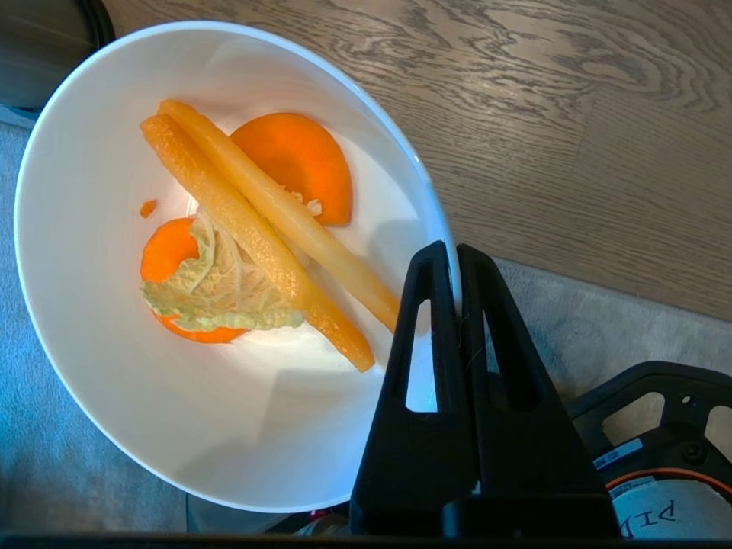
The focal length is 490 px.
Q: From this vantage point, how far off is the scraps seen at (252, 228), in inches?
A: 5.3 in
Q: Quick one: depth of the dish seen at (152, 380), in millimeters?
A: 152 mm
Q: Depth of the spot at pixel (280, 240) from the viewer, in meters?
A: 0.137 m
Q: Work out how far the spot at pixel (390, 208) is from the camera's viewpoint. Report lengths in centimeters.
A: 13.9 cm
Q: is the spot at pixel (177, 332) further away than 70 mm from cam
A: Yes
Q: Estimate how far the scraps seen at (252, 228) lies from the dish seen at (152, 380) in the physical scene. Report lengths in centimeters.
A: 5.8 cm
